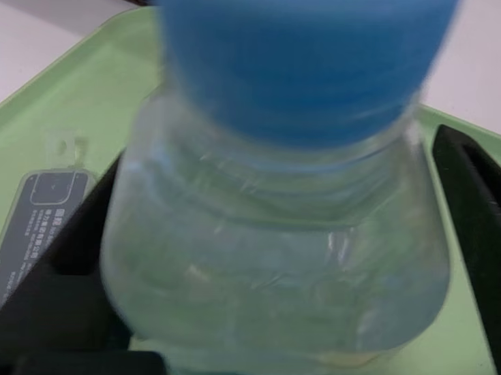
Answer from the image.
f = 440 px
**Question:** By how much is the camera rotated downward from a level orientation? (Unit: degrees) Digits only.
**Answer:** 57

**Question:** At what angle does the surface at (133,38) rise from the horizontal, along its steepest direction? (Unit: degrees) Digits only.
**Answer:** 4

